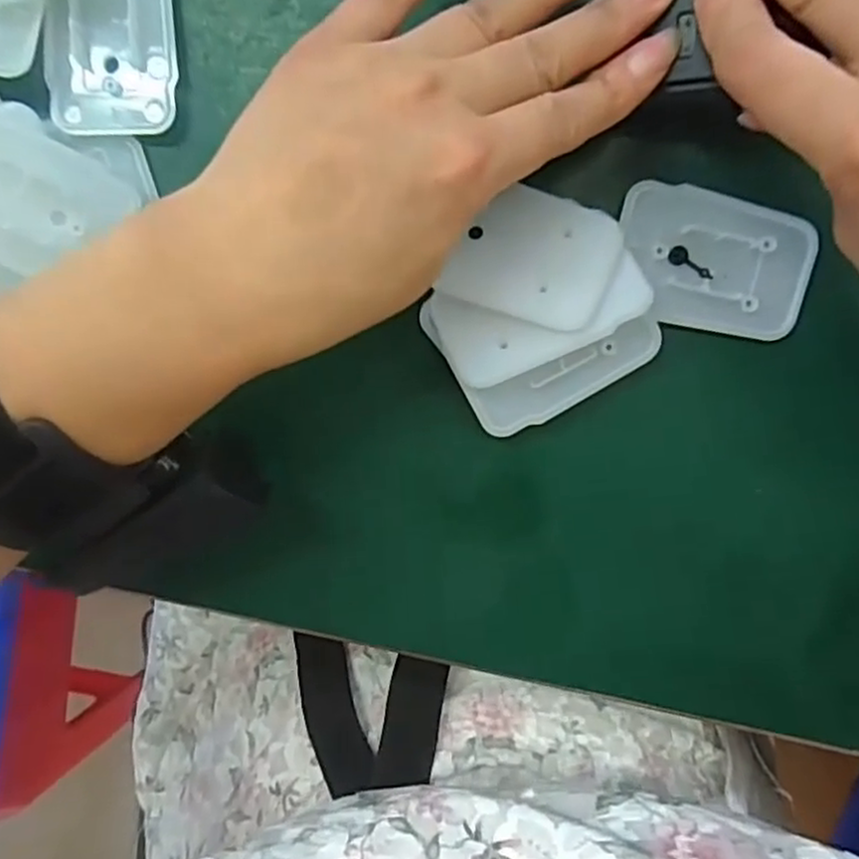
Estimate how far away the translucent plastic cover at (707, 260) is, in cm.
25.0
